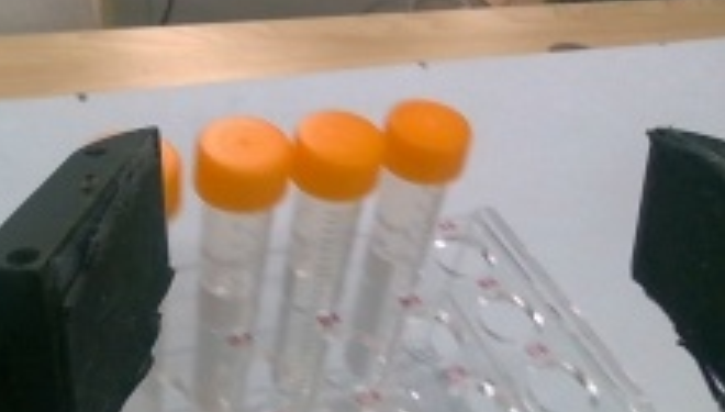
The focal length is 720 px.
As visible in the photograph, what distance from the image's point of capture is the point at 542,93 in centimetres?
43.5

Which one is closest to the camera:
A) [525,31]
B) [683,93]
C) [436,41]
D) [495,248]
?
[495,248]

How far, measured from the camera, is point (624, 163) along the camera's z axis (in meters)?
0.394

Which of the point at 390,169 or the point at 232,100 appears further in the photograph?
the point at 232,100

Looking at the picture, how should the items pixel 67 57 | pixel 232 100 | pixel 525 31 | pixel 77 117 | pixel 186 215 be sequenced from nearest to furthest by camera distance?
pixel 186 215
pixel 77 117
pixel 232 100
pixel 67 57
pixel 525 31

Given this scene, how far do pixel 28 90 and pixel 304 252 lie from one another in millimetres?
279

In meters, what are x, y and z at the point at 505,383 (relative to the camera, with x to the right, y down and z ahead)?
(0.035, 0.044, 0.183)

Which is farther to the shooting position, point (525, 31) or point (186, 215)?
point (525, 31)

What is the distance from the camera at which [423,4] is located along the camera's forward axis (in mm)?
2114

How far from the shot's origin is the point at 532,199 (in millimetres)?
356

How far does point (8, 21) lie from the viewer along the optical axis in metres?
1.670

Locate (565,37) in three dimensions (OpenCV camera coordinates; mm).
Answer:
(153, -128, 543)

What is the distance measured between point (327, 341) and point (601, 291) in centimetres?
17.4

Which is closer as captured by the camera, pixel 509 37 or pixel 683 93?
pixel 683 93

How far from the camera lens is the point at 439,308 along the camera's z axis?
0.196 m

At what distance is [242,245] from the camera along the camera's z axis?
16.0cm

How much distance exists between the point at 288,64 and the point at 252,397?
1.018ft

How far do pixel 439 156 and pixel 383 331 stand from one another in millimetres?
50

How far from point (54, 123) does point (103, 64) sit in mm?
91

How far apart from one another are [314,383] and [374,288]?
34 millimetres

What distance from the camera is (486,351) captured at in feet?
0.620

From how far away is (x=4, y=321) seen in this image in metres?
0.065

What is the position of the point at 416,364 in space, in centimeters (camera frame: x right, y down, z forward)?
(1.3, 3.9, 18.3)
